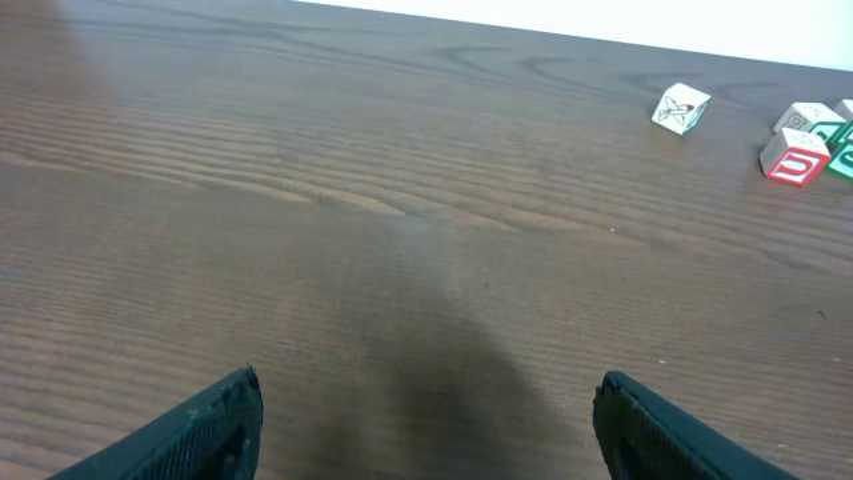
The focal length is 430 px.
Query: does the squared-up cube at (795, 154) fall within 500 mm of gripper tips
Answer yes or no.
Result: Yes.
